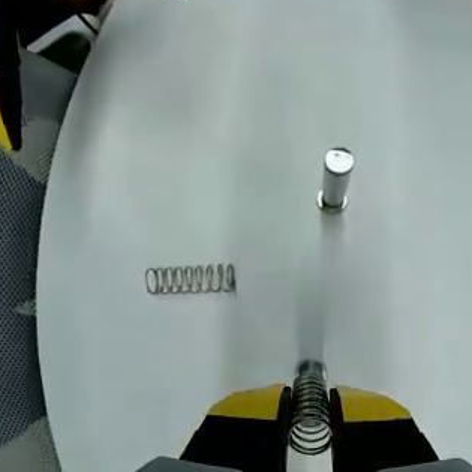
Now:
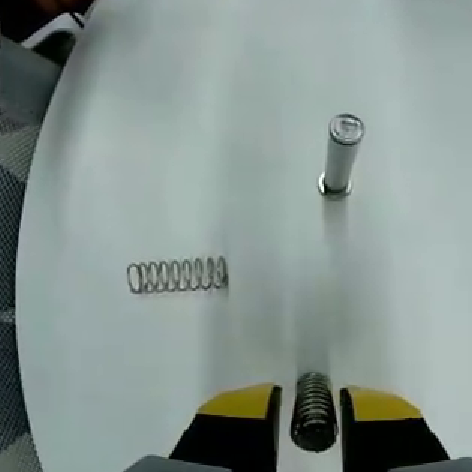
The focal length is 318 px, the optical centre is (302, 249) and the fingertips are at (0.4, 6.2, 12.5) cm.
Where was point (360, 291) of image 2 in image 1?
[356, 298]
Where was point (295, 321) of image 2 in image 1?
[298, 324]
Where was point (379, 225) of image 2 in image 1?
[374, 237]
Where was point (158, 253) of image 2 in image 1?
[174, 258]
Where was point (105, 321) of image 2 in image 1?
[124, 319]
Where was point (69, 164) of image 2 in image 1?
[88, 170]
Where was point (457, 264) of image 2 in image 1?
[447, 274]
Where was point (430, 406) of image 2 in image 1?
[421, 408]
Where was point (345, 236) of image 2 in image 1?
[343, 245]
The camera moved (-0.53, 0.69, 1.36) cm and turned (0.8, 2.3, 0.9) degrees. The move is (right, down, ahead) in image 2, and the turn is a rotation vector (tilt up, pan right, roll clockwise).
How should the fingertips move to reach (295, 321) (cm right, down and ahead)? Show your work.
Same point in image 1: (298, 324)
Lens distortion: small
Corrected for the turn = (298, 324) rotated by (-0.8, -2.3, -0.9) degrees = (286, 329)
Disparity in x = 286 - 295 = -9 px, too small to triangulate
Depth ~ 15.0 cm
Right of the camera = (x - centre x) * depth / focal length = (295 - 302) * 15.0 / 318 = -0.3 cm
Down from the camera = (y - centre y) * depth / focal length = (321 - 249) * 15.0 / 318 = 3.4 cm
Offset = (right, down, depth) - fingertips = (-0.3, 3.4, 15.0) - (0.4, 6.2, 12.5) = (-0.7, -2.8, 2.5) cm
Would the fingertips close on that exact spot? no
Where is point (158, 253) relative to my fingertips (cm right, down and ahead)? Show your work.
Same point in image 1: (174, 258)
Lens distortion: significant, but it mostly cancels in the depth
Corrected for the turn = (174, 258) rotated by (-0.8, -2.3, -0.9) degrees = (159, 265)
Disparity in y = 265 - 253 = 12 px
Pixels from centre = 265 - 249 = 16 px
Depth = (focal length * move down - pixels from centre * move ahead) / disparity = (318 * 0.69 - 16 * 1.36) / 12 = (219.42 - 21.76) / 12 = 197.66 / 12 = 16.5 cm
Right of the camera ~ -8.0 cm
Down from the camera ~ 0.2 cm
Offset = (right, down, depth) - fingertips = (-8.0, 0.2, 16.5) - (0.4, 6.2, 12.5) = (-8.4, -6.0, 4.0) cm
Would the fingertips close on that exact spot? no
